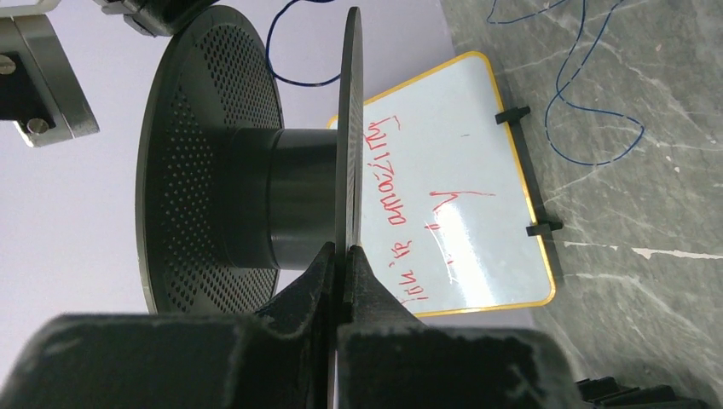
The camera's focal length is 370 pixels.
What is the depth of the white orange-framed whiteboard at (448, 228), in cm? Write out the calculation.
Actual size ≈ 34.8 cm
Edges: (404, 82), (473, 310)
Apparent size = √((473 - 404)² + (310 - 82)²) = 238 px
Depth = focal length × actual size / apparent size = 370 × 34.8 / 238 = 54.1 cm
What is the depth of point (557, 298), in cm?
51.8
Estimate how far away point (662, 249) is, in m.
0.318
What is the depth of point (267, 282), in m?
0.208
